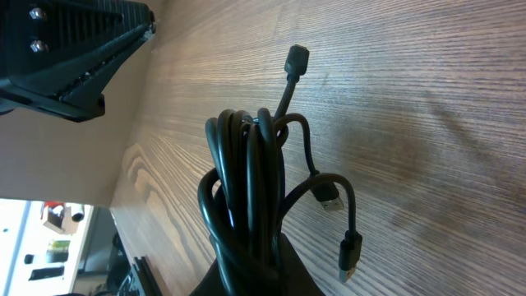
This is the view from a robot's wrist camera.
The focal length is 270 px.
Give the two-axis move, ignoring depth, that centers the gripper on the plug at (349,245). -> Slide 5.0 centimetres right and 4.0 centimetres down.
How far does the camera sit from the plug at (349,245)? -> The camera is 14.8 centimetres from the plug at (349,245).
